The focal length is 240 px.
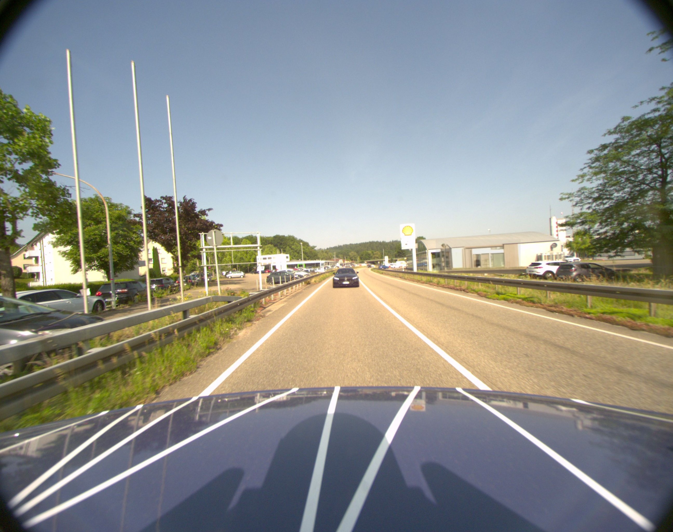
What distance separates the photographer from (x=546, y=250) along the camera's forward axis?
39148 mm

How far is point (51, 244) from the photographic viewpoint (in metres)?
35.1

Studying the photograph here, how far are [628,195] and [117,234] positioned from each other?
55.1 m

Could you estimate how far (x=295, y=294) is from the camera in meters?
15.0

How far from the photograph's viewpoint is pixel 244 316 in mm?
7792

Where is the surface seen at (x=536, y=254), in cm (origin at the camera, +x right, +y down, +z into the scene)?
(3311, -230, 3938)

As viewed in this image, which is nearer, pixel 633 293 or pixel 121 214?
pixel 633 293

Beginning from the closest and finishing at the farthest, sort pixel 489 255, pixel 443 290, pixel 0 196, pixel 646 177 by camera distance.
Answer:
pixel 0 196
pixel 443 290
pixel 646 177
pixel 489 255

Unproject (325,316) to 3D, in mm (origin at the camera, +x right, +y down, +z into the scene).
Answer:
(-416, 1612, 8072)

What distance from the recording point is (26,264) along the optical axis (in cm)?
6194

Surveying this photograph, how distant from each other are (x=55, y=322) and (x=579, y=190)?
30.3 metres

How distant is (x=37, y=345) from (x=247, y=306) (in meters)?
4.20

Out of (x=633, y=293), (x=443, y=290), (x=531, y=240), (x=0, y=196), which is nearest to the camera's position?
(x=633, y=293)

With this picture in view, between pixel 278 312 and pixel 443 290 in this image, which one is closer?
pixel 278 312

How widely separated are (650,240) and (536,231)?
32.3 m

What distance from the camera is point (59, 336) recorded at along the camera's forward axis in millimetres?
4347

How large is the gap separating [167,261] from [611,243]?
86.0m

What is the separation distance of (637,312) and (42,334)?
13.6 meters

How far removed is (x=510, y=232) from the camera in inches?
1833

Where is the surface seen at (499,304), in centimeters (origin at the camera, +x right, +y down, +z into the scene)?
(636, 140, 931)

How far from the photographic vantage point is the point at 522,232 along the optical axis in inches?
1764

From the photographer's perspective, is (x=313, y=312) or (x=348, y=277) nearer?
(x=313, y=312)

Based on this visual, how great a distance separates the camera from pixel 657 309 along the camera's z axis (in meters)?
4.96
